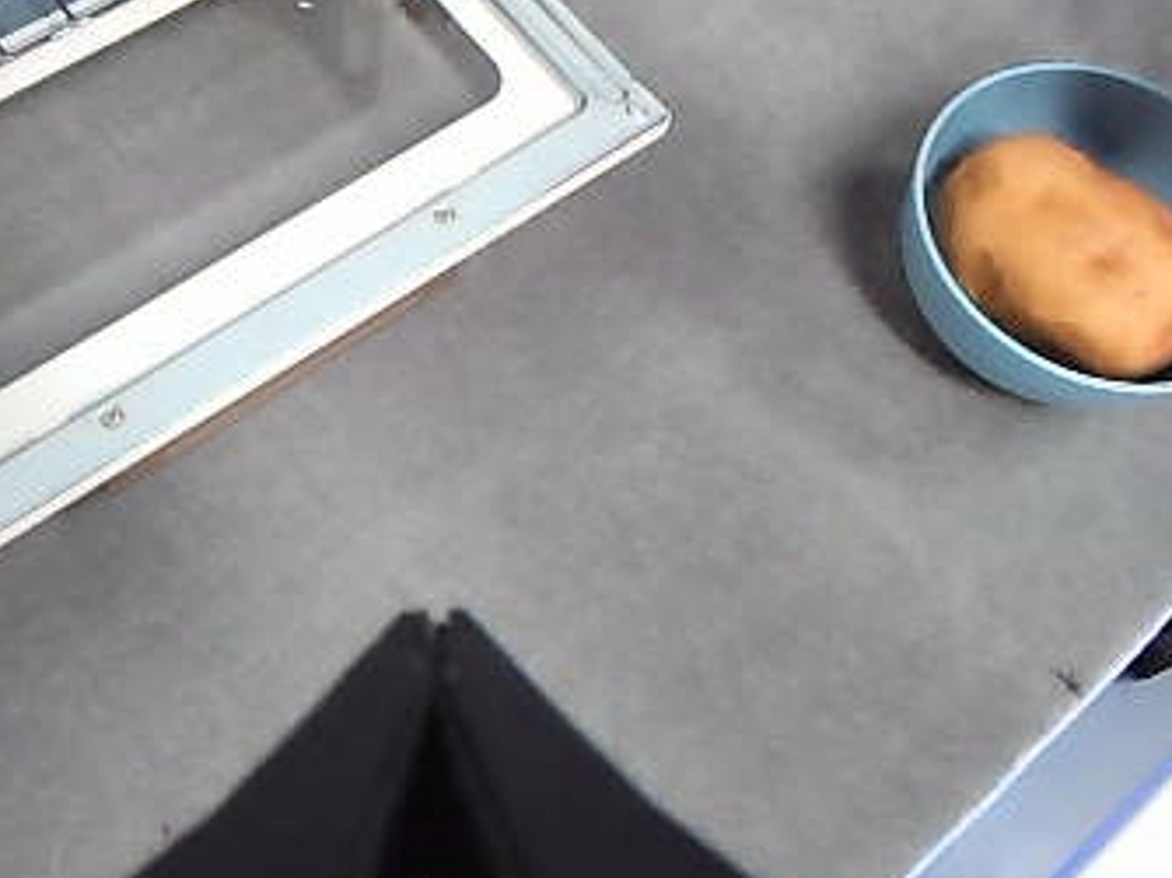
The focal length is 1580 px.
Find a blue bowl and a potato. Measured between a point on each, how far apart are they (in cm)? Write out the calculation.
Blue bowl: at (1131, 124), depth: about 54.0 cm
Potato: at (1061, 246), depth: about 50.5 cm
Offset in the image plane: about 5.7 cm
Depth offset = 54.0 - 50.5 = 3.5 cm
Straight-line distance = sqrt(offset in the image plane^2 + depth offset^2) = sqrt(5.7^2 + 3.5^2) = 6.7 cm
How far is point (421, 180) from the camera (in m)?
0.502
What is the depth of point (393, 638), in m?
0.123
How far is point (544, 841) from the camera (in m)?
0.091
